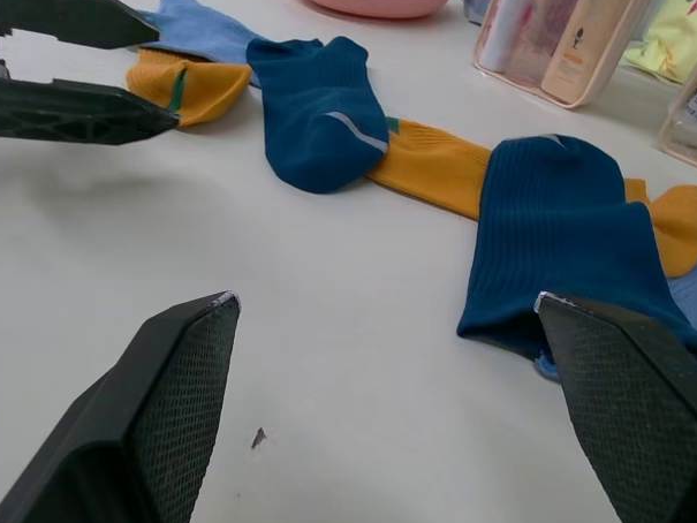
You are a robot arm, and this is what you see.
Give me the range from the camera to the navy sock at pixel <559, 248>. 0.210 meters.
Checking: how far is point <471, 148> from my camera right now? 0.273 meters.
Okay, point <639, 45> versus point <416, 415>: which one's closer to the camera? Point <416, 415>.
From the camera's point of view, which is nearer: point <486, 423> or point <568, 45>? Point <486, 423>.
